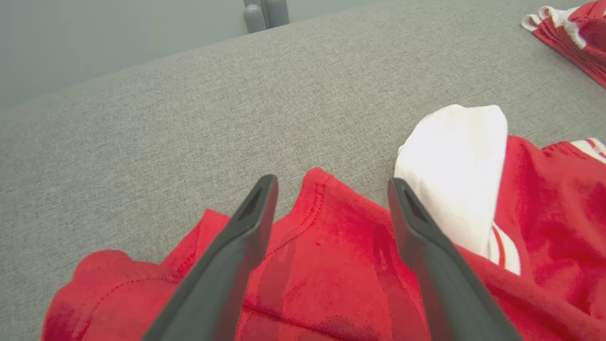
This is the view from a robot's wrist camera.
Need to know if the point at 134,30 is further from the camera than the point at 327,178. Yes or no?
yes

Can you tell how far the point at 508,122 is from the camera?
7.7 in

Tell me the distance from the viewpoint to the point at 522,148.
6.7 in

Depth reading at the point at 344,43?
10.5 in

